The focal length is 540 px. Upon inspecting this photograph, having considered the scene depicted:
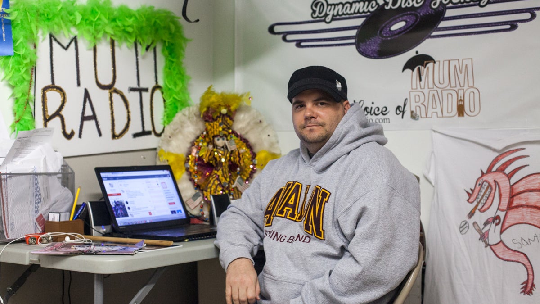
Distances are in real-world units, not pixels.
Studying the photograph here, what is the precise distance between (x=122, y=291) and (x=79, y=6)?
124 cm

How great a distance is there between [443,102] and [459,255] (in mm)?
617

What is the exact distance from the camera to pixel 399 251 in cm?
147

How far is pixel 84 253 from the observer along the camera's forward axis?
5.11 feet

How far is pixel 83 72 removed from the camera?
2223mm

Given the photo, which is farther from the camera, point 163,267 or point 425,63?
point 425,63

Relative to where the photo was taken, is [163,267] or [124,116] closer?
[163,267]

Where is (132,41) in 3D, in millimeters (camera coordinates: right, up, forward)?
(-608, 488, 2396)

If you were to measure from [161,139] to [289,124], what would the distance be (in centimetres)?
62

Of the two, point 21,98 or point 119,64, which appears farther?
point 119,64

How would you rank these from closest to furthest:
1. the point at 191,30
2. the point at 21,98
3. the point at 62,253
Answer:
the point at 62,253 → the point at 21,98 → the point at 191,30

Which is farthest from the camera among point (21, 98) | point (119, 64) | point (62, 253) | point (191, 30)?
point (191, 30)

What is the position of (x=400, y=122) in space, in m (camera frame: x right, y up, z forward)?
(0.56, 0.13, 2.35)

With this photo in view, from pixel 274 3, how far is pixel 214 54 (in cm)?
44

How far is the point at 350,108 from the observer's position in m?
1.77

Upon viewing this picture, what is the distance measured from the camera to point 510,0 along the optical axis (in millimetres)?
2100

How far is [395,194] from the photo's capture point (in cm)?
152

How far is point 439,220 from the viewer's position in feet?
7.23

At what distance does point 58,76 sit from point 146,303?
1116mm

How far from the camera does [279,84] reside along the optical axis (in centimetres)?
271

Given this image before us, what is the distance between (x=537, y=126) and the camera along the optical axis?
2.02m

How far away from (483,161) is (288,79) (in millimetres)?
992

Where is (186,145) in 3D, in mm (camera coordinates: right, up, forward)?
(-379, 31, 2471)
